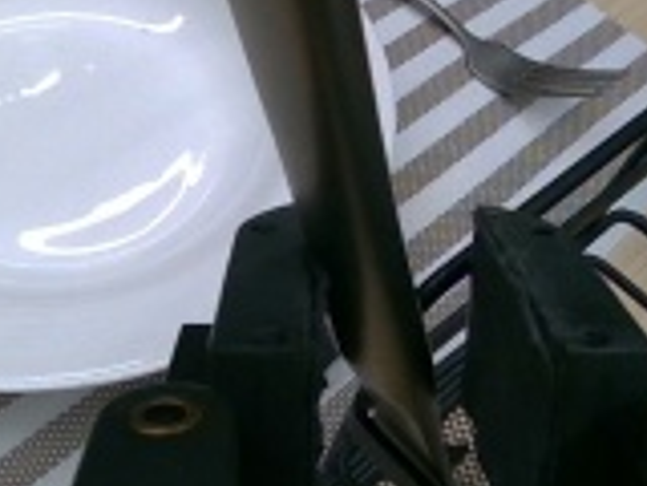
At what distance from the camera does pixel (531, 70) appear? 34.1 cm
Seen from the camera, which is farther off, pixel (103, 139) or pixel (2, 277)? Pixel (103, 139)
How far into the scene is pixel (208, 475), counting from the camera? 6.4 cm
